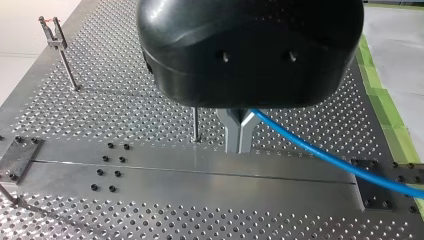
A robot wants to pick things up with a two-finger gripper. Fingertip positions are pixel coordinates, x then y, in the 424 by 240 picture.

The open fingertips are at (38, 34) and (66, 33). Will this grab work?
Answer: Yes

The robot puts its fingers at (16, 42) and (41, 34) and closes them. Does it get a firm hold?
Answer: No

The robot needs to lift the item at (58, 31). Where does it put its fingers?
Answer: [[31, 35], [74, 30]]

